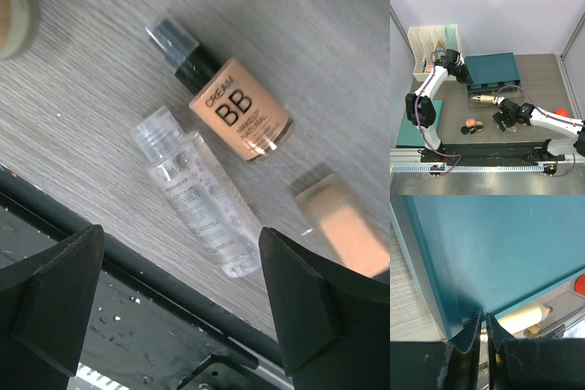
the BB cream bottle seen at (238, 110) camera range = 168 mm
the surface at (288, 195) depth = 225 mm
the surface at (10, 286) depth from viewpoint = 73 mm
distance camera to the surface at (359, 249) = 206 mm
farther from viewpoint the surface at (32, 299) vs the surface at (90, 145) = the surface at (90, 145)
